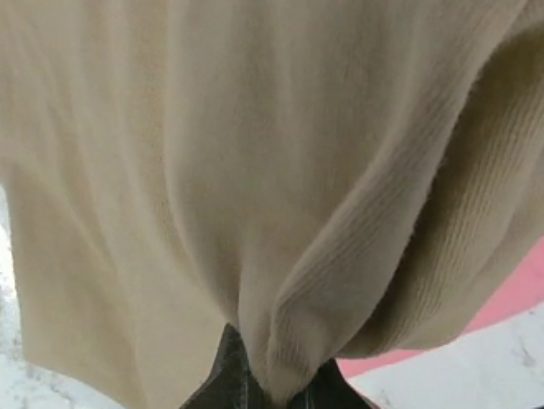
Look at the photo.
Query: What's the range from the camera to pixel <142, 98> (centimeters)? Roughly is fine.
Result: 16 centimeters.
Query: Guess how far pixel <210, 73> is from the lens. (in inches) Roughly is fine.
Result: 5 inches.
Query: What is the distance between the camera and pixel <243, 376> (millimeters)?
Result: 107 millimeters.
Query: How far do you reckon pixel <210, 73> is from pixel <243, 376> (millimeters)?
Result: 58 millimeters.
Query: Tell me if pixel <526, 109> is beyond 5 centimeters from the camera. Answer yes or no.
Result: Yes.
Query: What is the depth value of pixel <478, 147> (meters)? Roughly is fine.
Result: 0.11 meters.
